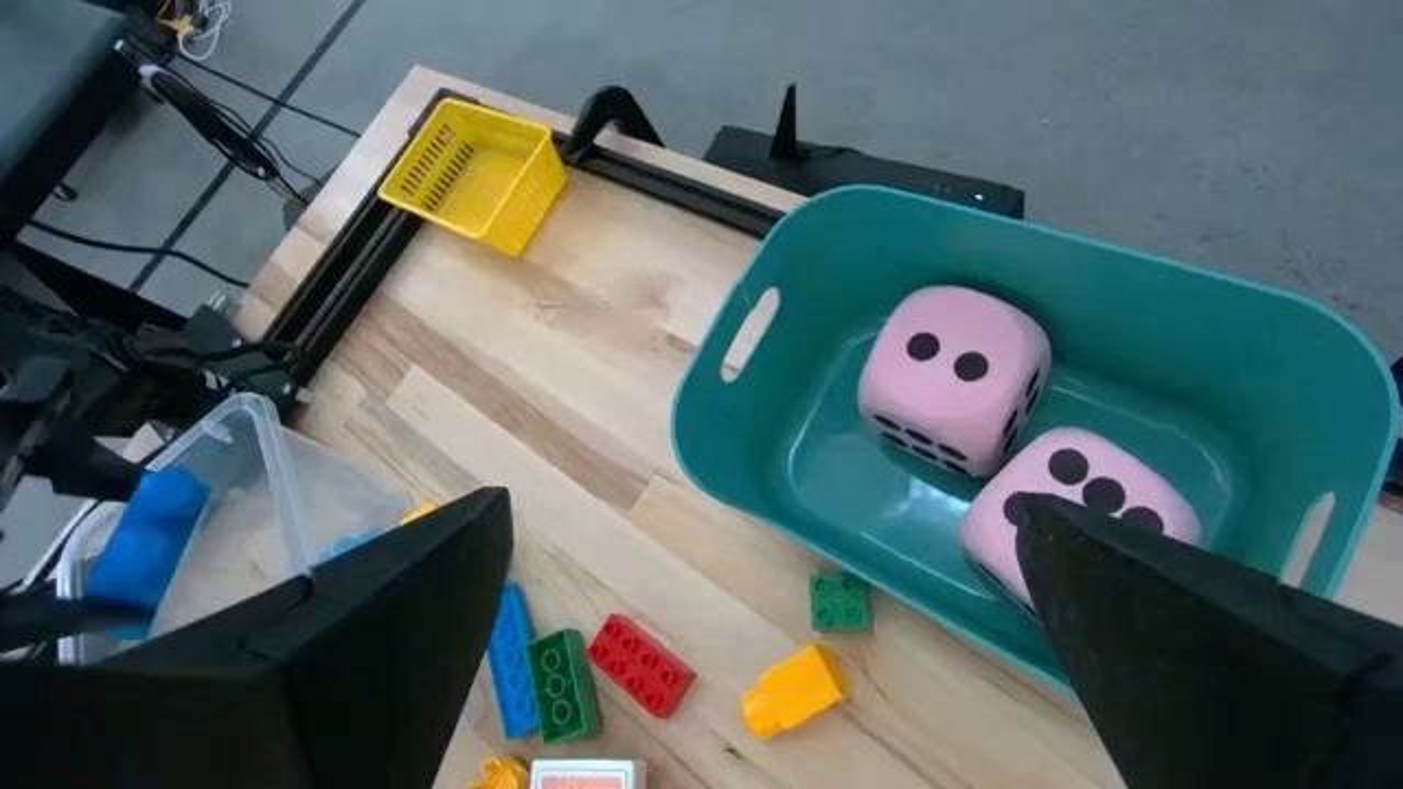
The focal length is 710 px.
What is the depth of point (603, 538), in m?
0.500
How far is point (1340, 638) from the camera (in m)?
0.063
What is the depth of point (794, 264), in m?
0.409
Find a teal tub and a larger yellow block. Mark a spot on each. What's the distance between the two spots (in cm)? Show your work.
Teal tub: at (1211, 369), depth ≈ 34.5 cm
Larger yellow block: at (801, 689), depth ≈ 38.7 cm
Difference in the image plane ≈ 26.1 cm
Depth difference = 38.7 - 34.5 = 4.2 cm
Total distance = √(difference in the image plane² + depth difference²) = √(26.1² + 4.2²) = 26.4 cm
